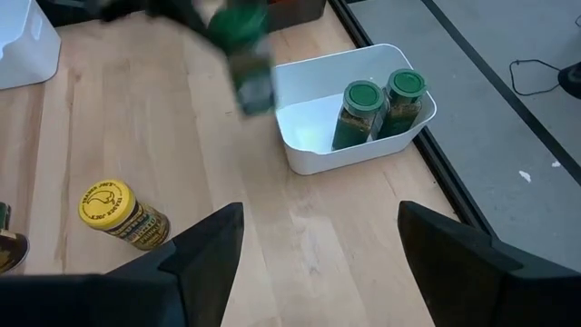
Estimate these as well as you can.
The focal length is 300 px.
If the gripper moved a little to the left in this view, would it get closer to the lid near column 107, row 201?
yes
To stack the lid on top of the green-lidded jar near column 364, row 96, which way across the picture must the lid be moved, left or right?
right
